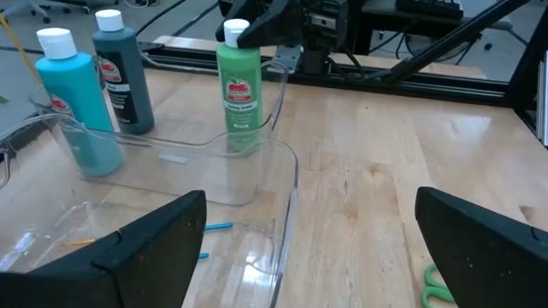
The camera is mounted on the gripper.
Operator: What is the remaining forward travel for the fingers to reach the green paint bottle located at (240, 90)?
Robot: 26.5cm
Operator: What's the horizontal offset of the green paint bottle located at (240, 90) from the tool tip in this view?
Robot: left: 5.5cm
